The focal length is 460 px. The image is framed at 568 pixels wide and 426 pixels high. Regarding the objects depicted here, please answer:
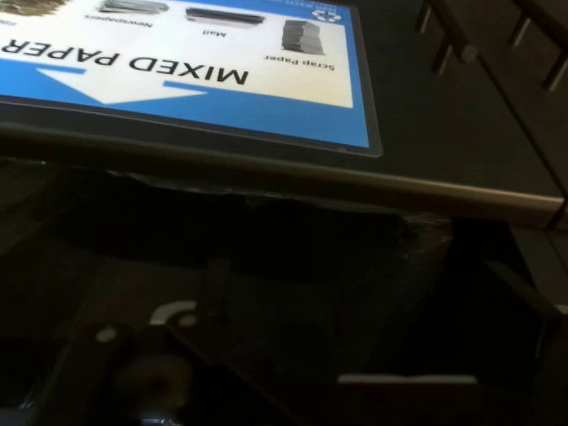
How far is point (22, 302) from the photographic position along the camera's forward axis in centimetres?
39.3

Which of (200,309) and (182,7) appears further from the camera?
(182,7)

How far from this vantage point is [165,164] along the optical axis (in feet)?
0.73

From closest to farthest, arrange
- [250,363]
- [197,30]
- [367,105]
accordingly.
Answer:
[250,363] → [367,105] → [197,30]

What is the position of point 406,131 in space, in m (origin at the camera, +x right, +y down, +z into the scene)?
(0.068, -0.045, 0.258)

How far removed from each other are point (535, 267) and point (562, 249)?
0.91 inches

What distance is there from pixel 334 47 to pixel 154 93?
0.14 metres

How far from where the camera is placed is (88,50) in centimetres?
27.6

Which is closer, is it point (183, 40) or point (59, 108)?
point (59, 108)

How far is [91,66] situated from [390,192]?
0.18 metres

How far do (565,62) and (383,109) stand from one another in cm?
14.2

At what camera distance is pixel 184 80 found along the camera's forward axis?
265 mm

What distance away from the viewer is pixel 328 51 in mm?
323

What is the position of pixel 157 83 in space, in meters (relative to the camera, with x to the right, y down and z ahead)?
(-0.072, -0.074, 0.258)

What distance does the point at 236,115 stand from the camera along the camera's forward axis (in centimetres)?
24.5

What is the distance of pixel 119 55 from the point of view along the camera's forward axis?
276 millimetres

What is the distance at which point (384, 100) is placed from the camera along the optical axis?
0.922 ft

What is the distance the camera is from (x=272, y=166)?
224mm

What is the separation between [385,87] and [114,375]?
0.25 m

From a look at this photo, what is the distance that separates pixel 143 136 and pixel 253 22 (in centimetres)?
16.8

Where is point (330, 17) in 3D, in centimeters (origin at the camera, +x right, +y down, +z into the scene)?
(3.8, -16.1, 37.7)

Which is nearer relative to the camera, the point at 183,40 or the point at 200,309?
the point at 200,309

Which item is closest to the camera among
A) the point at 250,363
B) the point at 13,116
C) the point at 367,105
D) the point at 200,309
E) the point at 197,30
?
the point at 250,363
